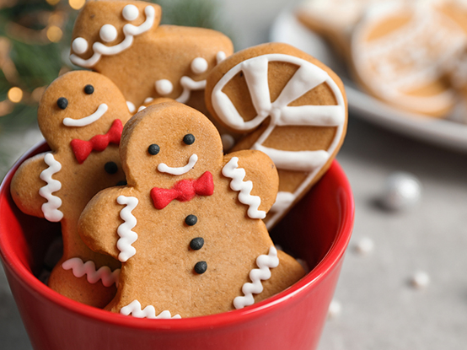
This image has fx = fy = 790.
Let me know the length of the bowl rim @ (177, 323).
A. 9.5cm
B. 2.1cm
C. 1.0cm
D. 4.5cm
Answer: A
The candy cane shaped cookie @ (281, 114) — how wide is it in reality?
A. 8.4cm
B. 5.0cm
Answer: B
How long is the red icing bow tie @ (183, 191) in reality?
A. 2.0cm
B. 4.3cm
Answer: A
